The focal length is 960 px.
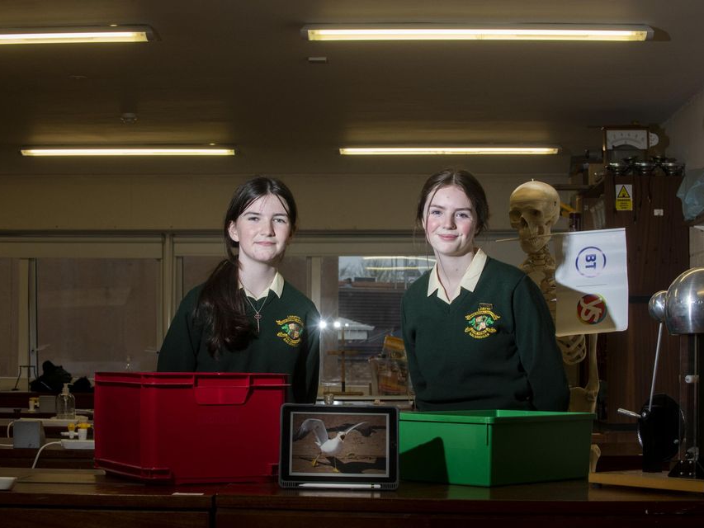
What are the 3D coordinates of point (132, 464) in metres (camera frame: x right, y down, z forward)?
(-0.44, 0.40, 1.95)

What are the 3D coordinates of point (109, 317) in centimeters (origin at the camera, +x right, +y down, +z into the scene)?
(-255, 56, 1017)

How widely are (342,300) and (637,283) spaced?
3.77 meters

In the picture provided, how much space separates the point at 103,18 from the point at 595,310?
3.14 m

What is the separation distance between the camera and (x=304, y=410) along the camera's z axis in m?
1.84

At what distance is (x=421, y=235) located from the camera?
292 centimetres

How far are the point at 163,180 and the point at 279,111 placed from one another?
2.97 metres

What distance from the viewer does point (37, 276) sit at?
33.9ft

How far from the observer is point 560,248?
144 inches

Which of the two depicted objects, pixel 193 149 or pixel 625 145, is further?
pixel 193 149

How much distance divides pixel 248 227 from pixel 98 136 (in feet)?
19.4

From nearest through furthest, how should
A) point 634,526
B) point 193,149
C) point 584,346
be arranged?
point 634,526, point 584,346, point 193,149

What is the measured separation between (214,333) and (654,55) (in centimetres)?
420

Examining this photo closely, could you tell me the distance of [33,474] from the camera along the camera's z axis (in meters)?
2.09

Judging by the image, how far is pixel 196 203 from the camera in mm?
9764

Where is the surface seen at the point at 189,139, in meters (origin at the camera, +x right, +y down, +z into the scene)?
(-1.37, -1.05, 8.14)

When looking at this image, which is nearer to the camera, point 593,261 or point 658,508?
point 658,508

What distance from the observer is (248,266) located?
257 centimetres

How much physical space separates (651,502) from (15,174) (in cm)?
920

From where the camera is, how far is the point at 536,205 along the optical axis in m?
4.15

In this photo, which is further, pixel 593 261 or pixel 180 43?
pixel 180 43

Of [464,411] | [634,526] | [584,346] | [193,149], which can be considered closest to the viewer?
[634,526]

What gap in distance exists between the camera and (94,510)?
1.77 metres
